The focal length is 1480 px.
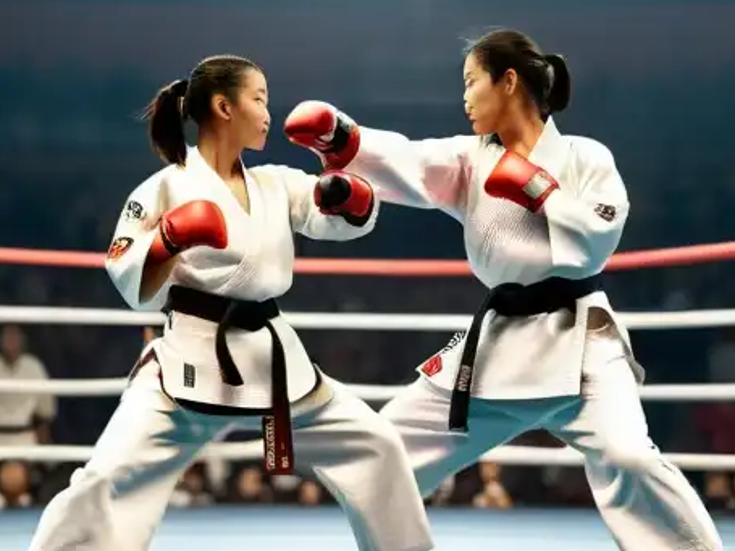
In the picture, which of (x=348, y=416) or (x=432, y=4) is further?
(x=432, y=4)

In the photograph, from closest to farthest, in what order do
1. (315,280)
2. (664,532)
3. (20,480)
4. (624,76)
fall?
(664,532) < (20,480) < (315,280) < (624,76)

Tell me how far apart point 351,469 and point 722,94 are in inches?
351

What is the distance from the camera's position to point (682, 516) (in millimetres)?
2235

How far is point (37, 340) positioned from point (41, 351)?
13 centimetres

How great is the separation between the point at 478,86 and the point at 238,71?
1.32 feet

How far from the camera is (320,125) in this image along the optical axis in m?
2.40

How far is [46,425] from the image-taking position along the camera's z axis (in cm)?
600

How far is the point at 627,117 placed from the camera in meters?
10.8

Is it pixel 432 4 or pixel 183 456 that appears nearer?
pixel 183 456

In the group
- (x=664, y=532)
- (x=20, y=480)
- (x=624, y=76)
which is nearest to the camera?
(x=664, y=532)

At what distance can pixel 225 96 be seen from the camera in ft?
7.99

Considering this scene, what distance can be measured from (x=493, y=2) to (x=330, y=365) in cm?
450

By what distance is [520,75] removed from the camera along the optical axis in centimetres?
247

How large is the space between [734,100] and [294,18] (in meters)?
3.37

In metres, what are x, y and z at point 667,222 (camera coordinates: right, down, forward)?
(1.96, -0.35, 9.66)

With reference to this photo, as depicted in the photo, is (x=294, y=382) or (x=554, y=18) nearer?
(x=294, y=382)

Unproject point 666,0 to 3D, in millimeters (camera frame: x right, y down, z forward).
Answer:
(2274, -2090, 11184)

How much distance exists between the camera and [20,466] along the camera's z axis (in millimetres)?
5928

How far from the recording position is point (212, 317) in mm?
2370

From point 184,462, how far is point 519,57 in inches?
34.0

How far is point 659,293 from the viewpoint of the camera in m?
8.74

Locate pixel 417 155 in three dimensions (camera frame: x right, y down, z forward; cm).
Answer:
(8, -20, 249)
